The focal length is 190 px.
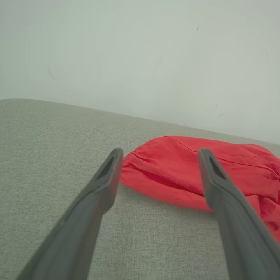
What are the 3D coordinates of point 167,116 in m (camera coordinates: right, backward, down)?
(0.095, -0.662, -0.082)

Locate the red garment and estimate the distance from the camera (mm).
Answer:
[180, 168], 260 mm

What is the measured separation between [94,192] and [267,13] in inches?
27.04

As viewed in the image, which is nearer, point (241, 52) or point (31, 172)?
point (31, 172)

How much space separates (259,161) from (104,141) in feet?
0.835

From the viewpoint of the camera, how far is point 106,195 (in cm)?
8.5

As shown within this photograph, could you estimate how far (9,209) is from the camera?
8.64 inches

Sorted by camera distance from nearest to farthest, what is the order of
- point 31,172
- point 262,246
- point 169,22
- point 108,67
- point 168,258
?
1. point 262,246
2. point 168,258
3. point 31,172
4. point 169,22
5. point 108,67

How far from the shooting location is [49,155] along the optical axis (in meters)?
0.298

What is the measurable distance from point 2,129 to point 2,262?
0.233 metres

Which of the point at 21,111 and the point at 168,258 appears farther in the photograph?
the point at 21,111

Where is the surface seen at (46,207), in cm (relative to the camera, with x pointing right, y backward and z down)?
(-10.7, -22.8, 7.7)

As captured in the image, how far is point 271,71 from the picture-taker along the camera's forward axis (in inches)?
22.85

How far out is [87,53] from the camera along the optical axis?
55.5 cm

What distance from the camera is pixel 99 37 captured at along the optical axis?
0.533 metres

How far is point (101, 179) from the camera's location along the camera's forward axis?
88mm

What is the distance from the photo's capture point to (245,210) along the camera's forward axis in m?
0.064

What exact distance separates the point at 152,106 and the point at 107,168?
0.562 meters
